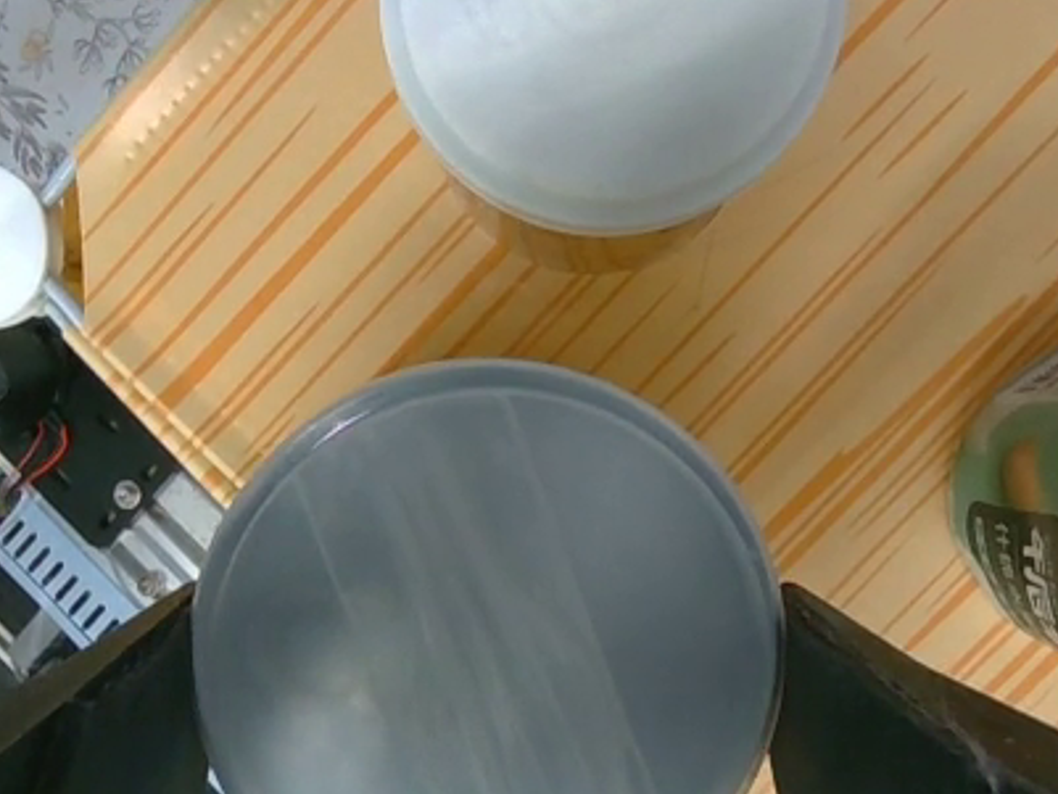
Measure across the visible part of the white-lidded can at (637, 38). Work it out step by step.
Real size: about 6.3 cm
Opposite edges: (386, 38), (840, 38)
Size in the image = 840 - 386 = 454 px
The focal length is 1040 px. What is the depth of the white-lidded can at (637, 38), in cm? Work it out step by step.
Depth = focal length * real size / size in the image = 1040 * 6.3 / 454 = 14.4 cm
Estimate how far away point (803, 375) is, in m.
0.214
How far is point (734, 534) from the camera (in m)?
0.123
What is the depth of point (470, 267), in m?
0.217
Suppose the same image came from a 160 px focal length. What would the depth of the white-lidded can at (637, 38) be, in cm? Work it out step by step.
Depth = focal length * real size / size in the image = 160 * 6.3 / 454 = 2.2 cm
